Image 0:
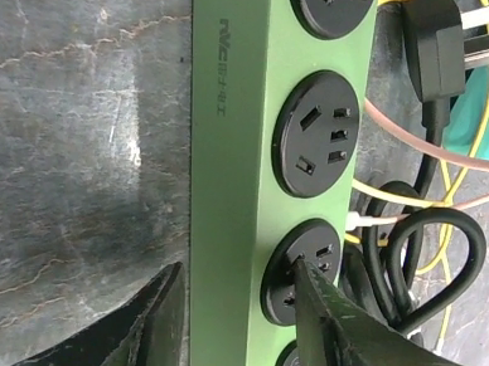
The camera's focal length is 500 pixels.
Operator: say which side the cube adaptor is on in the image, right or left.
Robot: right
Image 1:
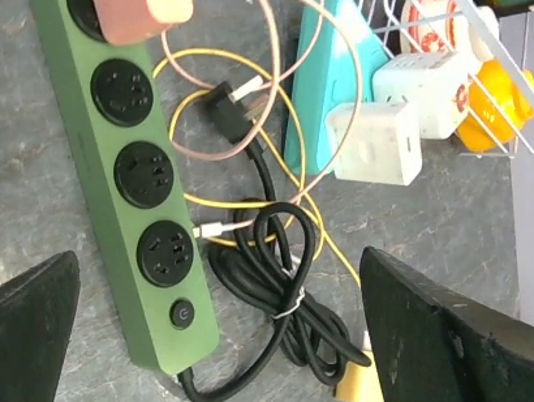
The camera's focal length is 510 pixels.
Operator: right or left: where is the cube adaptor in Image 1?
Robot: left
